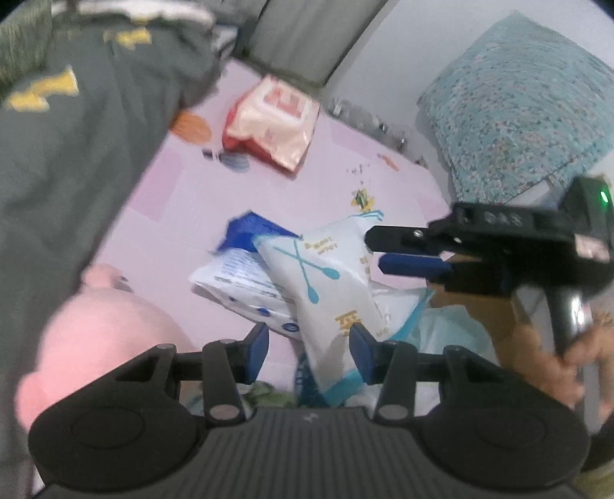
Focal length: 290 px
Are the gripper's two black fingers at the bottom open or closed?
The fingers are open, with a gap between them.
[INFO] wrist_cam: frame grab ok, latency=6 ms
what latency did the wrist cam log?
6 ms
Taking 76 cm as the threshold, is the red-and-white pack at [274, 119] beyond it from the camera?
no
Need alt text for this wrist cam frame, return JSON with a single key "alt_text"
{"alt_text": "Black gripper over a cluttered pale pink surface with several packets, a grey cloth and a round pink object"}
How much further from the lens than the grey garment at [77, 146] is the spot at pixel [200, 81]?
About 14.6 cm.
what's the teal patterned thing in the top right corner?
a cushion
